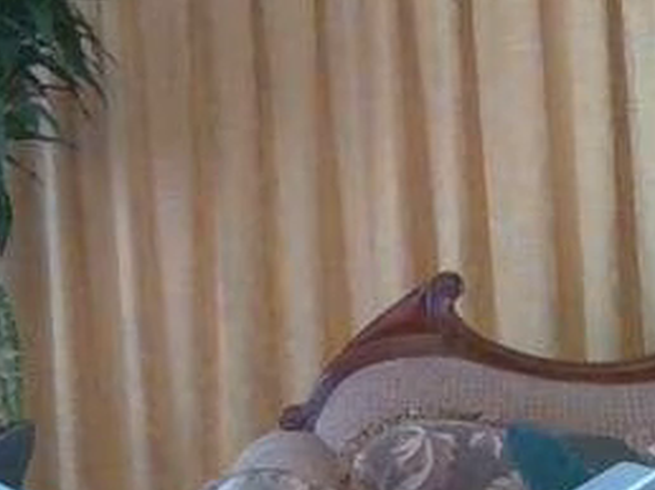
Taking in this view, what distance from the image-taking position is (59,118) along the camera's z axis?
263.7 centimetres

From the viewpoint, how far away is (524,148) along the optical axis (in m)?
2.487

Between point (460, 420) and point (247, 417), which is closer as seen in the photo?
point (460, 420)

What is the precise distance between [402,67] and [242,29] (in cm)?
42.4

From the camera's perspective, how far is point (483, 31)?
248.7cm

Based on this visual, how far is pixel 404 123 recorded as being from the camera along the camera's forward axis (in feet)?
8.305

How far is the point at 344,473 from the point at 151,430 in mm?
997

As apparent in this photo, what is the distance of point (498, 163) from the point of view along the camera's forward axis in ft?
8.208

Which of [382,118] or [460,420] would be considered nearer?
[460,420]

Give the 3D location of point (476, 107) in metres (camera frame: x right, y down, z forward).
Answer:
(0.363, -0.342, 2.519)

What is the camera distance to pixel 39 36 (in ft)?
6.554

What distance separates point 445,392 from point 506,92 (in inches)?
34.67

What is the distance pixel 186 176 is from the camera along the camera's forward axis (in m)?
2.616

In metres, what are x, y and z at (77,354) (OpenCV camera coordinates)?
(-0.672, 0.292, 2.642)

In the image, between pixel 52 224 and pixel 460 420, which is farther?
pixel 52 224

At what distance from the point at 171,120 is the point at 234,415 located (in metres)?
0.799

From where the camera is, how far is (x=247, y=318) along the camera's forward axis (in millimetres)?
2636

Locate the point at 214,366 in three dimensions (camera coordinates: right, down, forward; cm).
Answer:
(-30.5, 32.4, 267.0)

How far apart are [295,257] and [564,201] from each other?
678mm

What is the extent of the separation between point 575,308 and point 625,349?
14.9 cm

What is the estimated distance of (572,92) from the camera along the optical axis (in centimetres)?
246.9
